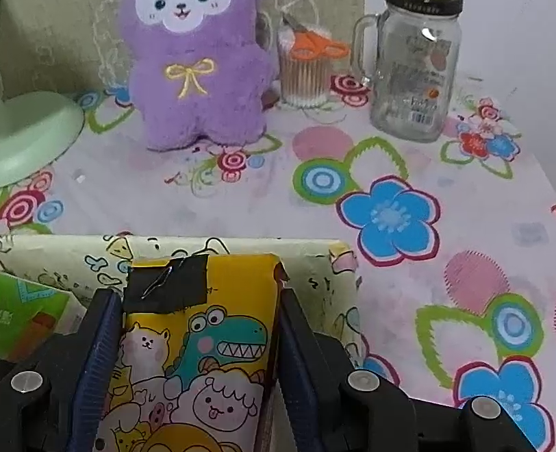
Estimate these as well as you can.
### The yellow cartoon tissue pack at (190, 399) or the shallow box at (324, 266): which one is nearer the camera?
The yellow cartoon tissue pack

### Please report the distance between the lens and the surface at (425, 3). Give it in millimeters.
291 mm

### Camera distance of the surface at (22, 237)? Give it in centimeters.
18.6 cm

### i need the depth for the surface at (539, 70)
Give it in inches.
18.6 in

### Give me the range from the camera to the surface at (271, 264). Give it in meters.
0.115 m

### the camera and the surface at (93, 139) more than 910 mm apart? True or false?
False

